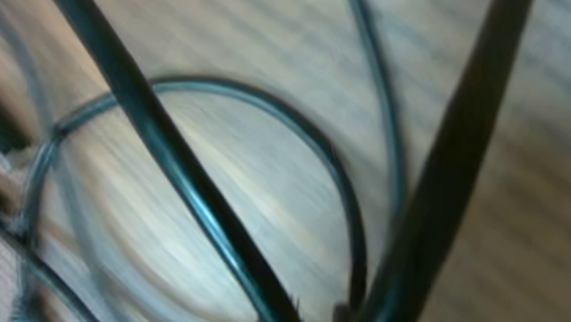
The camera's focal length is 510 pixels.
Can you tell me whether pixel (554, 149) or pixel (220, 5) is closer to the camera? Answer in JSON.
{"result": "pixel (554, 149)"}

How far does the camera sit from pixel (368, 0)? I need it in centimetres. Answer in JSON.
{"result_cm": 13.9}

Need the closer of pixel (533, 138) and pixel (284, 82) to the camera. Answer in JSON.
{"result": "pixel (533, 138)"}

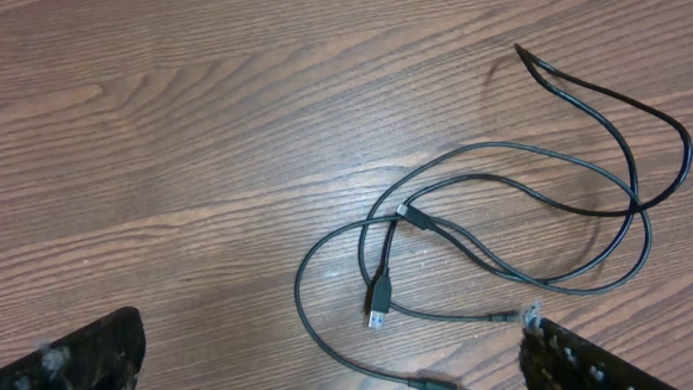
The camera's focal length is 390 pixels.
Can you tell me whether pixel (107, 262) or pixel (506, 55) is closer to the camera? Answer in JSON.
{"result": "pixel (107, 262)"}

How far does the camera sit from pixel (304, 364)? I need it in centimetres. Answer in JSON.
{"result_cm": 30.5}

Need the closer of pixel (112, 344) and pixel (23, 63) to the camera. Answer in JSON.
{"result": "pixel (112, 344)"}

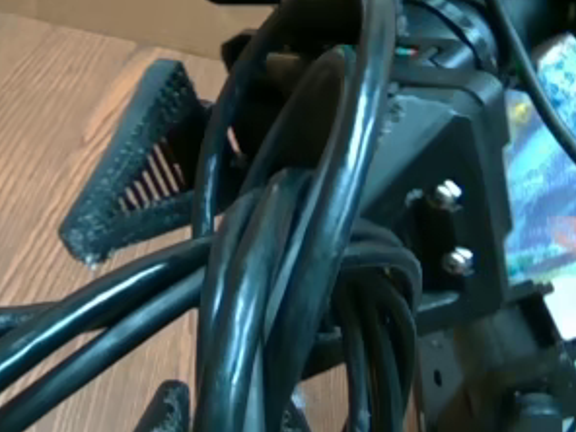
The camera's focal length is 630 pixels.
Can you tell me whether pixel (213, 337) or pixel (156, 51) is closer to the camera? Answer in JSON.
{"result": "pixel (213, 337)"}

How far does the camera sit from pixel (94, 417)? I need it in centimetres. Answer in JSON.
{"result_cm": 46.6}

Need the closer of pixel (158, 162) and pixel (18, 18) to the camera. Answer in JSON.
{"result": "pixel (158, 162)"}

